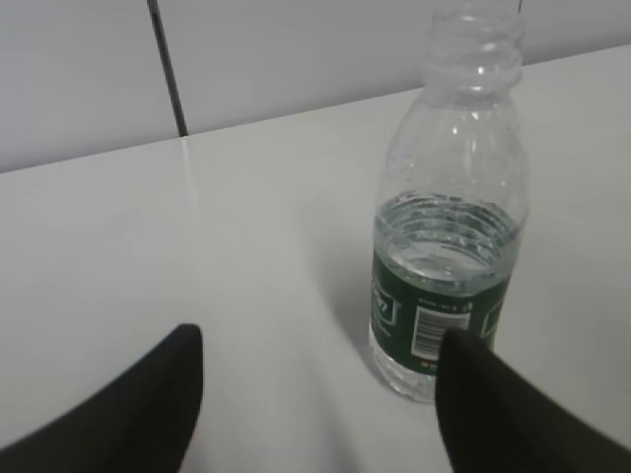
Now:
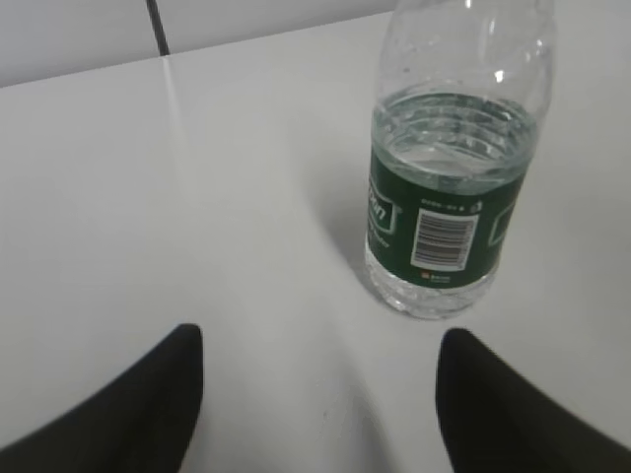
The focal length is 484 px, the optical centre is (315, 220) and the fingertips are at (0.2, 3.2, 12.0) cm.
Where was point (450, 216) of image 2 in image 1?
[444, 314]
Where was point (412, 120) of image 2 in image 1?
[410, 221]
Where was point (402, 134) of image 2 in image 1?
[401, 233]
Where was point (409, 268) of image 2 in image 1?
[410, 357]
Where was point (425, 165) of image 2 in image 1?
[421, 266]
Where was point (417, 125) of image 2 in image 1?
[414, 225]
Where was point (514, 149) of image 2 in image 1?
[500, 251]
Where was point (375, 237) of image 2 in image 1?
[378, 326]
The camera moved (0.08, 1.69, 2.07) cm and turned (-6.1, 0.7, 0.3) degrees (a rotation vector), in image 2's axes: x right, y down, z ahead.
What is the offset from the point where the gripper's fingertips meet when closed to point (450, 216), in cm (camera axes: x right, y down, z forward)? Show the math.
Same point in image 1: (444, 314)
Lens distortion: small
Without the rotation = (444, 314) rotated by (6.1, -0.7, -0.3) degrees = (436, 261)
Parallax in y = 261 - 216 = 45 px
Pixels from centre = 261 - 220 = 41 px
Depth = (focal length × move down - pixels from centre × move ahead) / parallax = (484 × 1.69 - 41 × 2.07) / 45 = (817.96 - 84.87) / 45 = 733.09 / 45 = 16.3 cm
Right of the camera = (x - centre x) × depth / focal length = (450 - 315) × 16.3 / 484 = 4.5 cm
Down from the camera = (y - centre y) × depth / focal length = (216 - 220) × 16.3 / 484 = -0.1 cm
From the fingertips = (right, down, depth) - fingertips = (4.5, -0.1, 16.3) - (0.2, 3.2, 12.0) = (4.3, -3.3, 4.3) cm
Is that point where the fingertips would close? no
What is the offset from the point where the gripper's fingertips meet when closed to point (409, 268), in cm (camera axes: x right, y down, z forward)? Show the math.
Same point in image 1: (410, 357)
Lens distortion: small
Without the rotation = (410, 357) rotated by (6.1, -0.7, -0.3) degrees = (402, 302)
Parallax in y = 302 - 268 = 34 px
Pixels from centre = 302 - 220 = 82 px
Depth = (focal length × move down - pixels from centre × move ahead) / parallax = (484 × 1.69 - 82 × 2.07) / 34 = (817.96 - 169.74) / 34 = 648.22 / 34 = 19.1 cm
Right of the camera = (x - centre x) × depth / focal length = (409 - 315) × 19.1 / 484 = 3.7 cm
Down from the camera = (y - centre y) × depth / focal length = (268 - 220) × 19.1 / 484 = 1.9 cm
From the fingertips = (right, down, depth) - fingertips = (3.7, 1.9, 19.1) - (0.2, 3.2, 12.0) = (3.5, -1.3, 7.1) cm
Is that point where the fingertips would close? no
